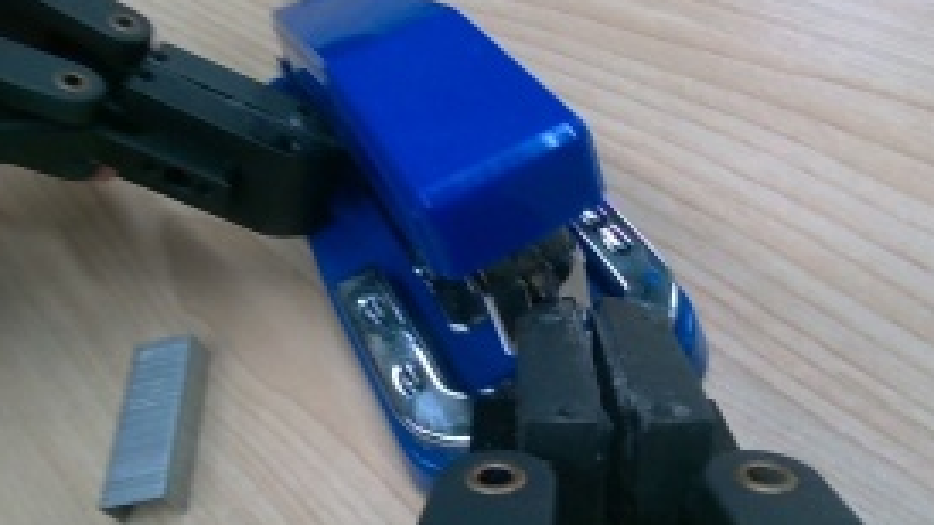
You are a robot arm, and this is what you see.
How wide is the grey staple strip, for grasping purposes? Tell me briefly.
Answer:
I'd say 14 mm.
